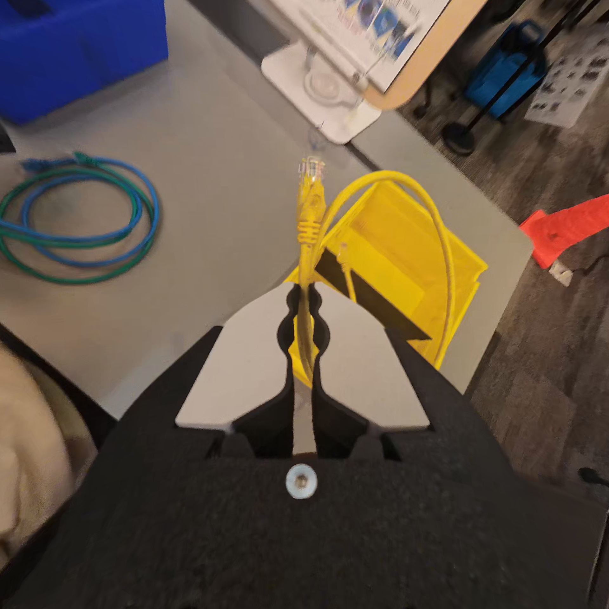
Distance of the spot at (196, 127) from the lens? 43.1 cm
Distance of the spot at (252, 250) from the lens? 40.6 cm
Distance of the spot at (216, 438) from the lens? 6.1 cm
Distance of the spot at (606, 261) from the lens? 173.9 cm
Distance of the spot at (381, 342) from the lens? 8.8 cm
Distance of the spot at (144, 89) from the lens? 42.3 cm
